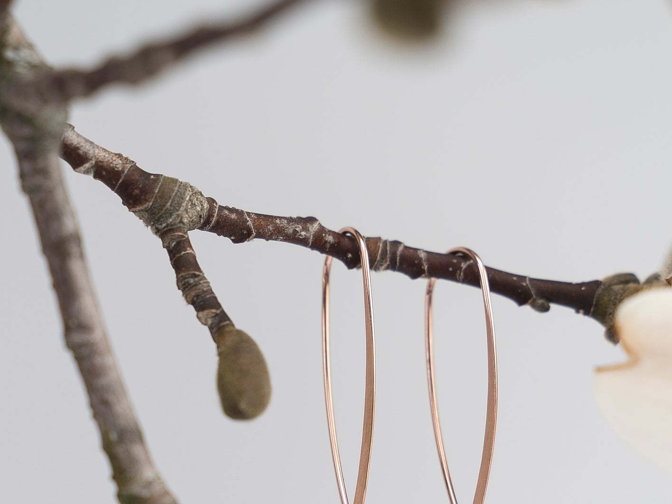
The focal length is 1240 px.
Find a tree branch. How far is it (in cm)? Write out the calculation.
Position in the image: (309, 234)
Edge pixels: (61, 153), (594, 307)
Size in pixels = √((594 − 61)² + (307 − 153)²) = 555 px
Actual size ≈ 6.0 cm
Distance from the camera = focal length × actual size / size in pixels = 1240 × 6.0 / 555 = 13.4 cm
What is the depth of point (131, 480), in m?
0.11
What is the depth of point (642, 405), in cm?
12.1
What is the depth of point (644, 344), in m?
0.12
